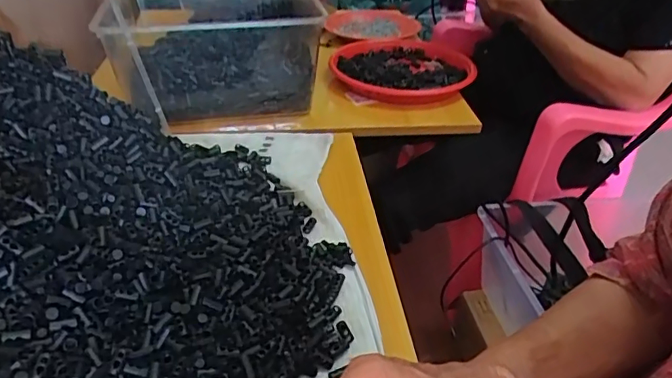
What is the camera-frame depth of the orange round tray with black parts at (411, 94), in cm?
92.0
